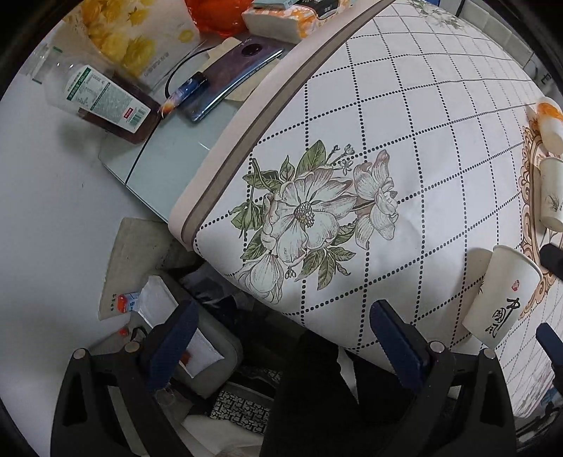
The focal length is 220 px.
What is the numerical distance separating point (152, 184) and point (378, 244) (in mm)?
283

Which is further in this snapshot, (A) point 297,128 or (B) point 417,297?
(A) point 297,128

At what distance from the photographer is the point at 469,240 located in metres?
0.170

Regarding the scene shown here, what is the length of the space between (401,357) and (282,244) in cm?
15.0

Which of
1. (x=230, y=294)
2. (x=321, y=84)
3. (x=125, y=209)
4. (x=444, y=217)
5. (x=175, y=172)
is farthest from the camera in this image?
(x=230, y=294)

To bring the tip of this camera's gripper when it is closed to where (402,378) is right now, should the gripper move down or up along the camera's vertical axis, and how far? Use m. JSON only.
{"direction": "down", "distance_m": 0.028}

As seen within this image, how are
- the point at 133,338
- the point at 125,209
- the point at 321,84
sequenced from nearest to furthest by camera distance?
the point at 321,84, the point at 125,209, the point at 133,338

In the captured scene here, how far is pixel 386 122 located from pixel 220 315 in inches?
30.58

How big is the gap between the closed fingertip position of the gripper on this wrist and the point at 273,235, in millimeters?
88

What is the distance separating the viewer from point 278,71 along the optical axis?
0.682ft

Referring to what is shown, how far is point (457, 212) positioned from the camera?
17.3 cm

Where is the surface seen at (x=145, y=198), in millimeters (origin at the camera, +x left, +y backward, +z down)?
(190, -250, -56)

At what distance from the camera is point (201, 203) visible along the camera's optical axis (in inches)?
8.83

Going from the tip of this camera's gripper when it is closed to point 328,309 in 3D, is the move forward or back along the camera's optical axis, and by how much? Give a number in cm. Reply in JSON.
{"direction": "forward", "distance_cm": 6.5}

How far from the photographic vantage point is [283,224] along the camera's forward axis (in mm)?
208

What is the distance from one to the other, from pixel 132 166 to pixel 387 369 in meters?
0.434

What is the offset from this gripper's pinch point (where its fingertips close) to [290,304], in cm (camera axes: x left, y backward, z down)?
(-0.7, -7.2, 2.9)

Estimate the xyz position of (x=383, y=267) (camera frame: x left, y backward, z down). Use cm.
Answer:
(-9.5, -18.8, 2.7)

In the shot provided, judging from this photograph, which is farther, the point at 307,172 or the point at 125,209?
the point at 125,209

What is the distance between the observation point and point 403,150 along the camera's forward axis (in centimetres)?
18.6

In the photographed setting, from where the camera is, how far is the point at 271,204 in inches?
8.29

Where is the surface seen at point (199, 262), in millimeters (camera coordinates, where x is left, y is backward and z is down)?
(353, -857, 99)

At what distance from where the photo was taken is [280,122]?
0.211m

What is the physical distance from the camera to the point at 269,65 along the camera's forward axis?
216 mm

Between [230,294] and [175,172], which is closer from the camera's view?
[175,172]

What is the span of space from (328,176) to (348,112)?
8.2 cm

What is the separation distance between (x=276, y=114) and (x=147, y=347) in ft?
0.782
